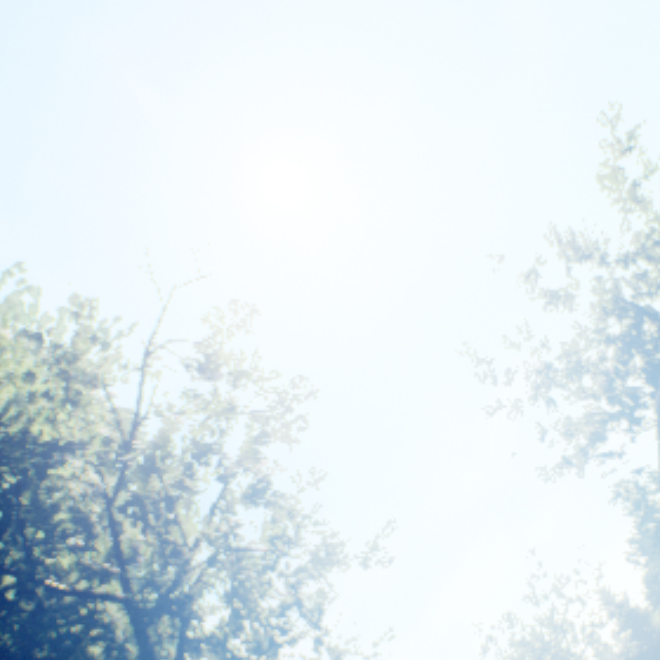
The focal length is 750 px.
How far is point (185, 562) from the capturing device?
17.1 meters

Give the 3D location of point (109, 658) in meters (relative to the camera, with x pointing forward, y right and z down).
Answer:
(15.91, -4.51, 6.96)

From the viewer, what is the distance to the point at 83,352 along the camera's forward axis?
594 inches

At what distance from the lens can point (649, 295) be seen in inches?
1370

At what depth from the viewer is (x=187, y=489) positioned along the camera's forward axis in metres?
16.1

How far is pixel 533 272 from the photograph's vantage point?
114 ft

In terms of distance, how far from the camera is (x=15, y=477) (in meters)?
14.6

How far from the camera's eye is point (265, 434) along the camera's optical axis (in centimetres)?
1833

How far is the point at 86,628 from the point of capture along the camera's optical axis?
14.8 meters

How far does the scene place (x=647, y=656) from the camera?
31.0m
